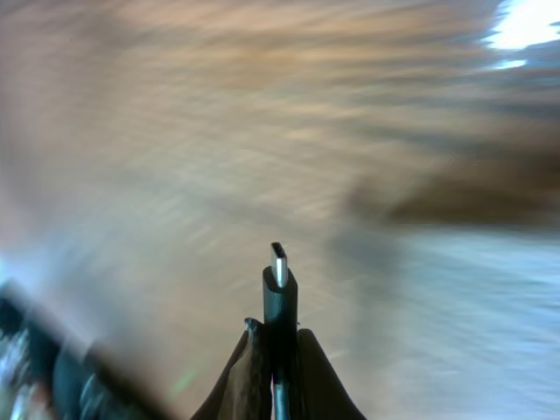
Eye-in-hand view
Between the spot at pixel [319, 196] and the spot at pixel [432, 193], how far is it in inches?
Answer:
roughly 1.4 inches
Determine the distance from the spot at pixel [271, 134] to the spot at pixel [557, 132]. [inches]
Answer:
roughly 2.8 inches
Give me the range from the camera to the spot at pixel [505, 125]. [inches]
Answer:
roughly 2.9 inches
